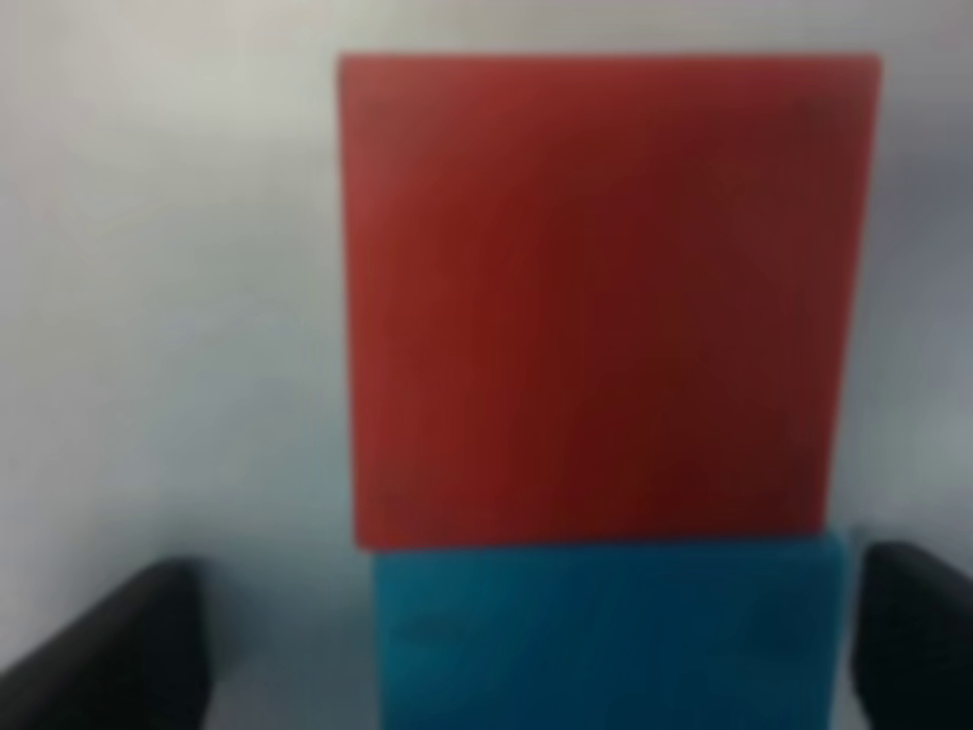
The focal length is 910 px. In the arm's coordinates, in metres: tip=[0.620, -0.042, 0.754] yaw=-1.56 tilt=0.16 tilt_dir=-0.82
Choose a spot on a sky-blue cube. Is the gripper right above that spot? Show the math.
Sky-blue cube: pixel (608, 639)
Where the gripper would land: (518, 606)
Gap right in the image ~ 0.010 m
Gap up in the image ~ 0.001 m
Image right, in the arm's axes = (cos(yaw), sin(yaw)) = (cos(-1.56), sin(-1.56)) = (0.011, -1.000)
Image up, in the arm's axes = (-sin(yaw), cos(yaw)) = (1.000, 0.011)
Move = gap right * image right + gap up * image up = 0.010 * (0.011, -1.000) + 0.001 * (1.000, 0.011) = (0.001, -0.010) m
Target = tip + move = (0.620, -0.042) + (0.001, -0.010) = (0.621, -0.052) m
Distance to move = sqrt(0.001**2 + (-0.010)**2) = 0.010 m
Lined up (within 0.02 m)? 0.010 < 0.02, so yes
